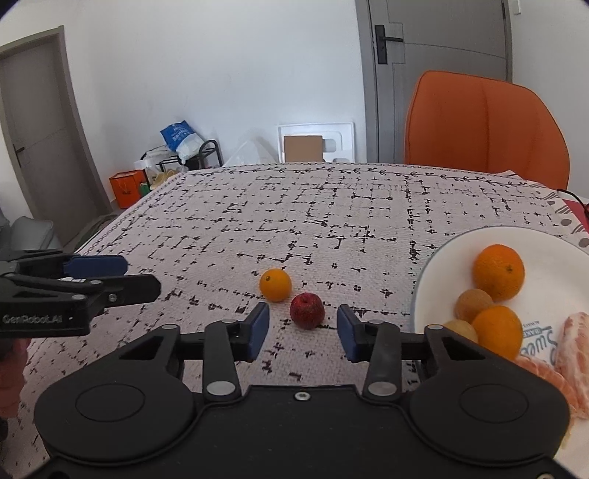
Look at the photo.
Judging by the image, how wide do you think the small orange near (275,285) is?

25 mm.

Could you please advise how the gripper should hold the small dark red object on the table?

Gently, with a light grip

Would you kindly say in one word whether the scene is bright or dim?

Bright

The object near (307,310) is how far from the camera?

177 mm.

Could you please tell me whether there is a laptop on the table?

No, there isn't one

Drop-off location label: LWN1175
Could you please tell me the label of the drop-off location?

LWN1175

